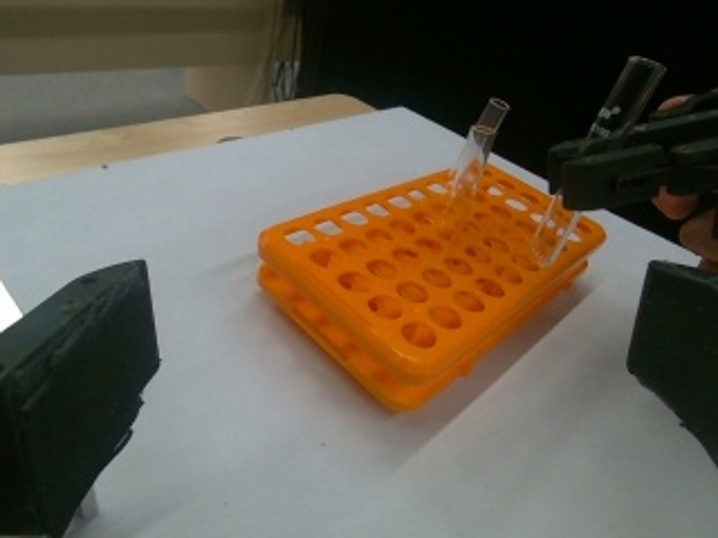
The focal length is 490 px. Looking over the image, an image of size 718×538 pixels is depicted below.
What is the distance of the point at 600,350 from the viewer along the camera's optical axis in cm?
33.6

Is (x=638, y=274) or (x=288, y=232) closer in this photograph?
(x=288, y=232)

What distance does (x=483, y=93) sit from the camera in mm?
1229

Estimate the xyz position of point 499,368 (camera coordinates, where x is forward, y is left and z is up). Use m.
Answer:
(0.301, -0.085, -0.061)

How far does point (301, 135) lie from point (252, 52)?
146.6 cm

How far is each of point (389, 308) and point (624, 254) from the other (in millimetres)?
303

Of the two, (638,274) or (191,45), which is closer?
(638,274)

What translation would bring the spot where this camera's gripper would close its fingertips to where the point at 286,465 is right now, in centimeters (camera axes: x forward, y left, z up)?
(10.8, 3.9, -8.7)

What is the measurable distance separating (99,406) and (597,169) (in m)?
0.208

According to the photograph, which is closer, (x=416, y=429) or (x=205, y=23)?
(x=416, y=429)

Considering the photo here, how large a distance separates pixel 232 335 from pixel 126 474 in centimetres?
9.2

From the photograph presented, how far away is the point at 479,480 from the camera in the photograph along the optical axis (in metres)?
0.237

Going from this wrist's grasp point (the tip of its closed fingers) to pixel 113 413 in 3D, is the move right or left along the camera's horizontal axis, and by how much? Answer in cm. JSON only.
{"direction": "left", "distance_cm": 4.3}

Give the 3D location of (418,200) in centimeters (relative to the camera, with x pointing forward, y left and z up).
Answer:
(34.6, -4.1, 4.8)

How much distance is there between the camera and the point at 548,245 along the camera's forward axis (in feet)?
1.085

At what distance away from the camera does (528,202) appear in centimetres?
38.0

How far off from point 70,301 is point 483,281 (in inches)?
9.65

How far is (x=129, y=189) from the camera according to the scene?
35.9 centimetres

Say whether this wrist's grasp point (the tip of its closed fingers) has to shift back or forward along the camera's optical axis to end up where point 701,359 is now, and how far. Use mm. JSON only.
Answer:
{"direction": "back", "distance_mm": 33}

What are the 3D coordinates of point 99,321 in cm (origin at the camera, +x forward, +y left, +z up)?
(6.9, 3.8, -0.8)

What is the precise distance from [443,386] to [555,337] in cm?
12.4

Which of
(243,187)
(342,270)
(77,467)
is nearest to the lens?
(77,467)

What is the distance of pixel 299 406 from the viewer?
246mm

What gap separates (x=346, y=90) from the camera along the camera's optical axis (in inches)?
57.93

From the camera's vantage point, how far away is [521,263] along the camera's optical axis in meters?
0.316

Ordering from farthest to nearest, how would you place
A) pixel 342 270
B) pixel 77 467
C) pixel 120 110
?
pixel 120 110
pixel 342 270
pixel 77 467

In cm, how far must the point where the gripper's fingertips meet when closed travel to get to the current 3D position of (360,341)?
12.8
